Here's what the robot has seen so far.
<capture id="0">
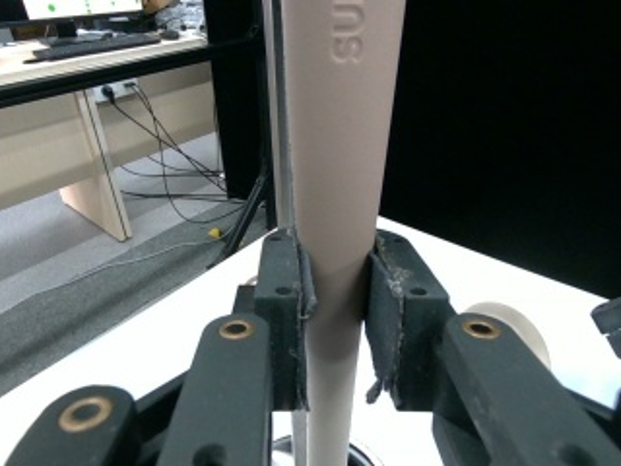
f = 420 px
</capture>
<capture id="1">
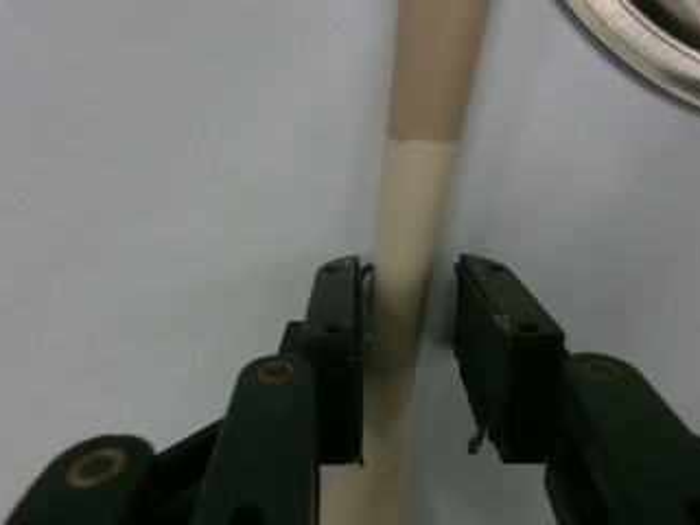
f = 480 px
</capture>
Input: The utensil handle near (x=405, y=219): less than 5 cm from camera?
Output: nope
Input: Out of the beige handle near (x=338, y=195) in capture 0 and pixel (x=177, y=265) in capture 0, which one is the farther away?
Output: pixel (x=177, y=265) in capture 0
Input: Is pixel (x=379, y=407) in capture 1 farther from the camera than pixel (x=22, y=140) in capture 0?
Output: nope
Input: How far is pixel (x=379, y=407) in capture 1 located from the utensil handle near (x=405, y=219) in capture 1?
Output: 4 cm
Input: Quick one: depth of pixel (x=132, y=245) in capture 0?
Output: 176 cm
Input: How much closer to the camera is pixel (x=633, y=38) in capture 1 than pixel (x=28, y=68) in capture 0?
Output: 114 cm
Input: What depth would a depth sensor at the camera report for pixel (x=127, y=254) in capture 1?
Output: 10 cm
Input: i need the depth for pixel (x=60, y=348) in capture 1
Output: 11 cm
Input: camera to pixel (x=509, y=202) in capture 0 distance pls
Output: 122 cm
